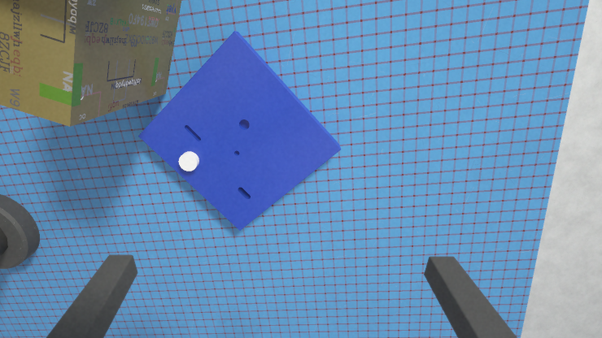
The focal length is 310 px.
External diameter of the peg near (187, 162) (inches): 0.7 inches
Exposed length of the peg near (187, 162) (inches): 0.3 inches
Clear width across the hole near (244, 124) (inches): 0.4 inches
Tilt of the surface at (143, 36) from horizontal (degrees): 90 degrees
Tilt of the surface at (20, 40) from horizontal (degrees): 0 degrees
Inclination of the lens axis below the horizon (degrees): 69 degrees
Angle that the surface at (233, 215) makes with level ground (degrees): 0 degrees
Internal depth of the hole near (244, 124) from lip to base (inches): 0.2 inches
